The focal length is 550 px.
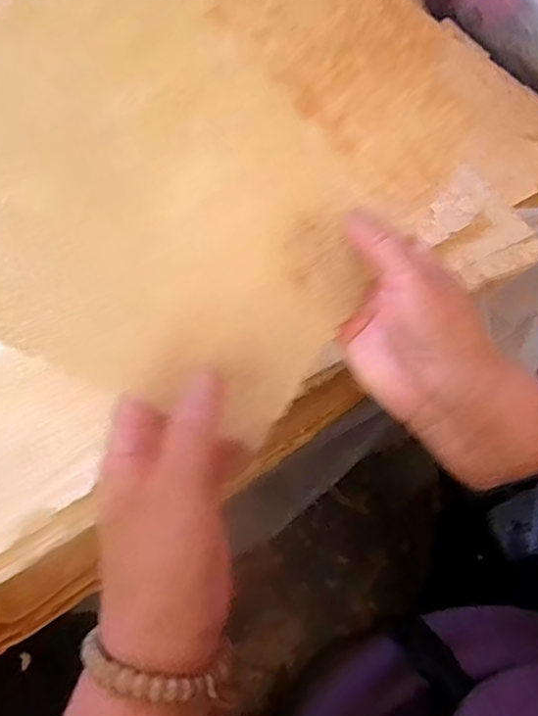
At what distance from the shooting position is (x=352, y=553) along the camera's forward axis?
869 millimetres

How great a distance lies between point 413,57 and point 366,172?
0.310ft

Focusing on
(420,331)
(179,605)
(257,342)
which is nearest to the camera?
(179,605)

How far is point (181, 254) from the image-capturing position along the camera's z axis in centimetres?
29.5

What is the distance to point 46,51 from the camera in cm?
25.5

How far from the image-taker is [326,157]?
1.060 ft

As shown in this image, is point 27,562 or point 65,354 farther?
point 27,562

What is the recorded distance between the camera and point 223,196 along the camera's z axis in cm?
29.9

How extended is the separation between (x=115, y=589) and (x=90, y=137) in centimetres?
21.3

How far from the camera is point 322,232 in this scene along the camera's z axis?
0.321m

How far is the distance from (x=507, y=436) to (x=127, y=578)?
0.190 m

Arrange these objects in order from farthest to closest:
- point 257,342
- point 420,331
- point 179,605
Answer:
point 257,342
point 420,331
point 179,605

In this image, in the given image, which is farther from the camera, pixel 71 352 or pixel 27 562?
pixel 27 562

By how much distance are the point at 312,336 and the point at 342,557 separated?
0.626m

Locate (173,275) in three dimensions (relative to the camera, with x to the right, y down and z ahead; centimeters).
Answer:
(-5.2, -4.6, 29.5)

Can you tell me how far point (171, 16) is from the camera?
28.1 centimetres

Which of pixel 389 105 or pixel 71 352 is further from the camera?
pixel 389 105

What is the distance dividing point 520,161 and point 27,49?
469mm

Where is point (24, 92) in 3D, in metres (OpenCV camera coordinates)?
(-0.119, -0.130, 0.253)

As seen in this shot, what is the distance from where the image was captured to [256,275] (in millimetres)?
315

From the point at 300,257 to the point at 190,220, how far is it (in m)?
0.069

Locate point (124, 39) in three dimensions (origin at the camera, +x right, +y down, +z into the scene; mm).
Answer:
(-77, -170, 271)

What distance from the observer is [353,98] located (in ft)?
1.092
